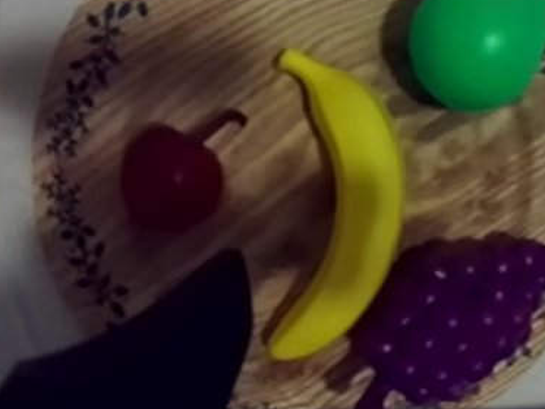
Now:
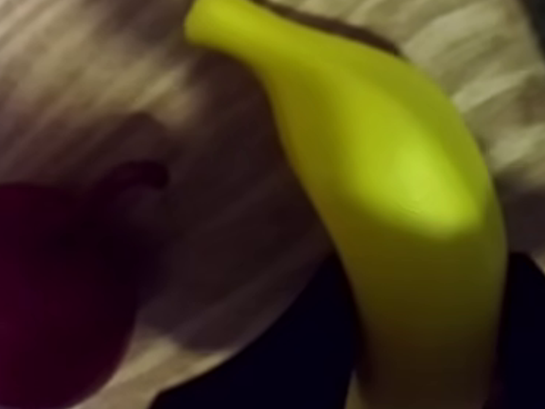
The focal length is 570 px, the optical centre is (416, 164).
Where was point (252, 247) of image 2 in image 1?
[274, 175]
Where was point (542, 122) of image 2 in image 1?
[402, 116]
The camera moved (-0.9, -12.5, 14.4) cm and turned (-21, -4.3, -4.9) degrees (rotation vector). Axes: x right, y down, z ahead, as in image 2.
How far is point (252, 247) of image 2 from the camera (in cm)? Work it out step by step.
Same point in image 1: (274, 175)
Lens distortion: too large to triangulate
Depth by eye ≈ 13.3 cm
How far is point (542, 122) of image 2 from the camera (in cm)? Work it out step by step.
Same point in image 1: (402, 116)
Lens distortion: small
With the camera's turn undone = (402, 116) rotated by (21, 4.3, 4.9) degrees = (460, -111)
Shift in y = -111 - 122 = -233 px
Pixels from centre = -111 - 164 = -275 px
Depth = (focal length * move down - pixels from centre * move ahead) / shift = (570 * (-12.5) - (-275) * 14.4) / (-233) = (-7125 - (-3960)) / (-233) = -3165 / (-233) = 13.6 cm
